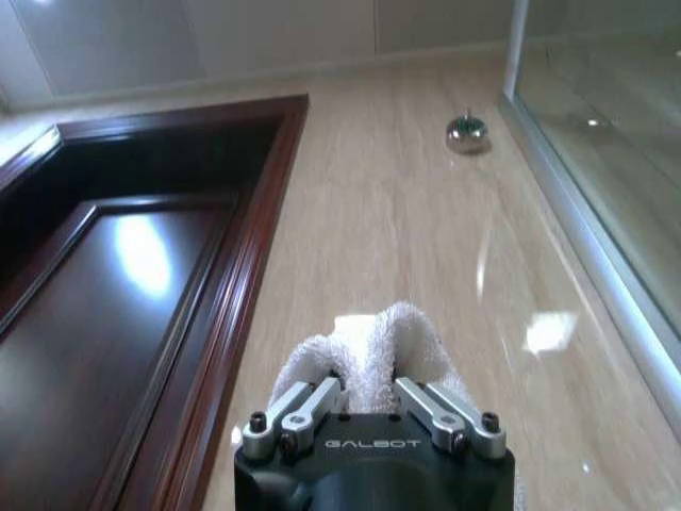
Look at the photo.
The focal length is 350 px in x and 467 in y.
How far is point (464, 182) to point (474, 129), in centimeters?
13.4cm
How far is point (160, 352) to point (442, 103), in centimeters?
78.9cm
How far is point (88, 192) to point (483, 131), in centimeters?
111.9cm
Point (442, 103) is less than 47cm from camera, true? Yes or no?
no
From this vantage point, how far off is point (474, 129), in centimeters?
74.1cm
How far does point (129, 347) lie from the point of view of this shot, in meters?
0.651m
